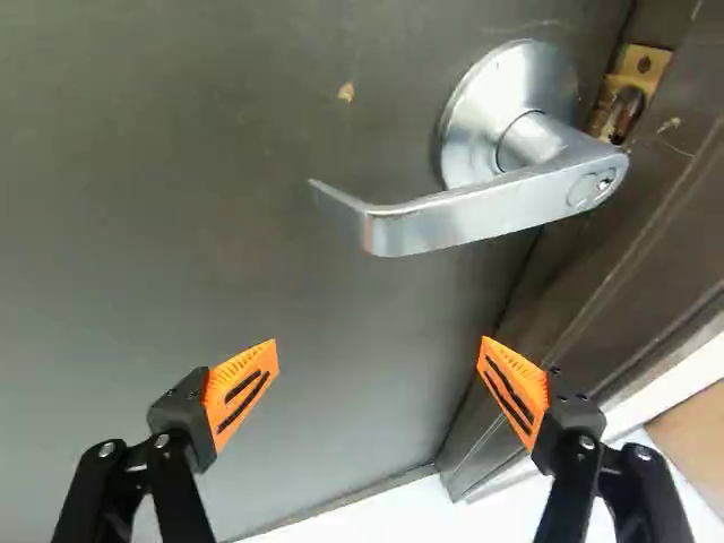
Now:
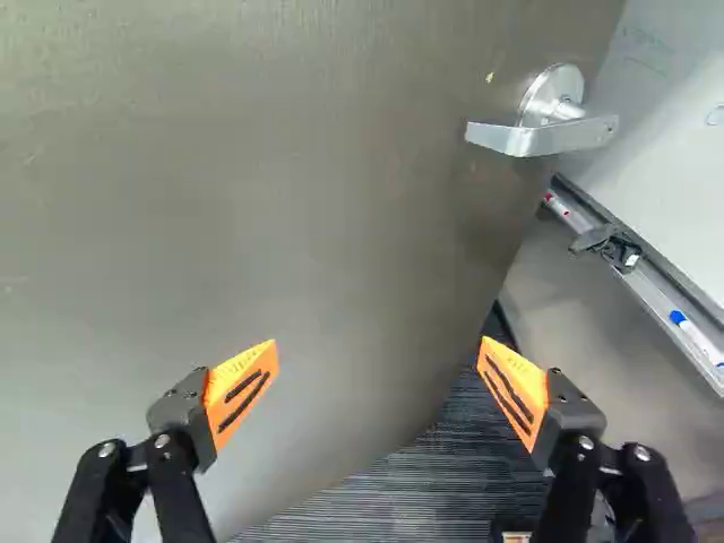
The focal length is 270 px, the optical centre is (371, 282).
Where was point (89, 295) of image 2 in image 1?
out of view
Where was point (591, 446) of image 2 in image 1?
on the gripper
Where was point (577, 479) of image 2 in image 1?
on the gripper
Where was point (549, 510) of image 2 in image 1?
on the gripper
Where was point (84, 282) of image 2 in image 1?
out of view
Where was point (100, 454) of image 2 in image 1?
on the gripper
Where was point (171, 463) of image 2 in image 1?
on the gripper
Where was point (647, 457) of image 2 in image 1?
on the gripper
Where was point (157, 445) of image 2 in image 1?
on the gripper
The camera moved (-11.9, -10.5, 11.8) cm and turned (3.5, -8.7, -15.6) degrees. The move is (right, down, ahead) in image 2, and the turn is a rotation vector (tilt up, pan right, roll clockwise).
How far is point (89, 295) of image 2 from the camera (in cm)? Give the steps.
Same point in image 1: out of view, so can't triangulate
Depth ~ 19.5 cm
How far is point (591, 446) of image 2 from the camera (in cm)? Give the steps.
Same point in image 1: it moves with the camera, so can't triangulate
Depth ~ 10.1 cm
